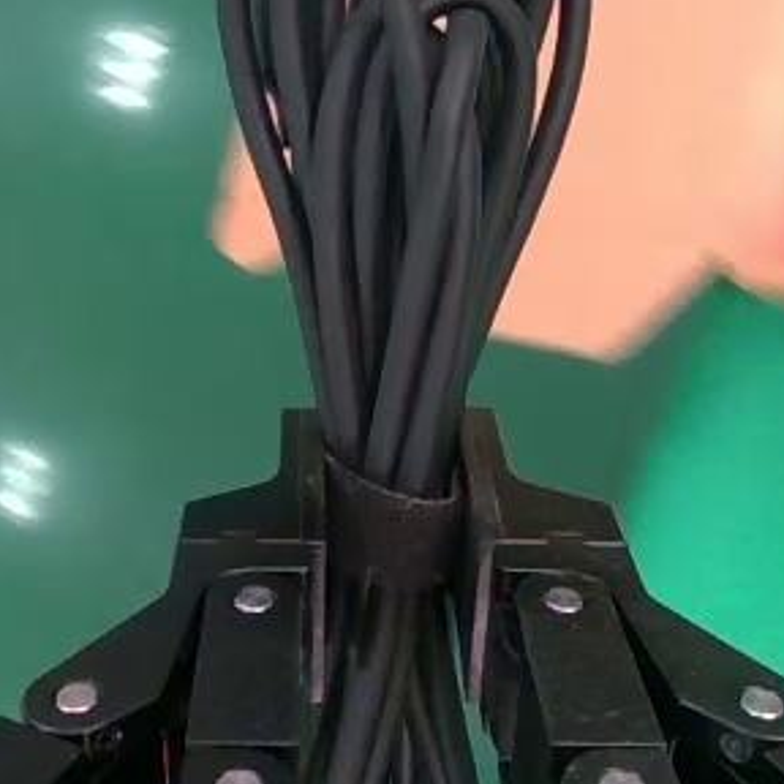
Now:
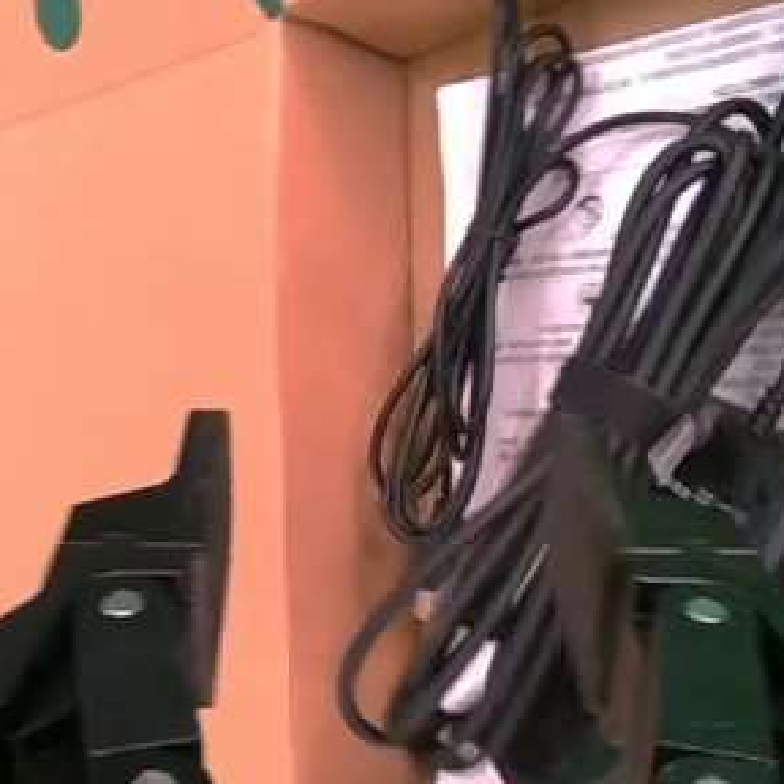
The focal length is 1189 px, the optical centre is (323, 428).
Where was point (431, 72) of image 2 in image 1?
out of view
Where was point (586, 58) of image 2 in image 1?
out of view
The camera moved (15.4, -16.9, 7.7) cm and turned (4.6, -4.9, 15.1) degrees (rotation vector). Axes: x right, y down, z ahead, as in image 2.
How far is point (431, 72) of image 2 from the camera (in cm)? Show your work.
In image 1: out of view, so can't triangulate
Depth by eye ≈ 32.9 cm
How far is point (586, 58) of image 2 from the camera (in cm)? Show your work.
In image 1: out of view, so can't triangulate
Depth by eye ≈ 29.3 cm
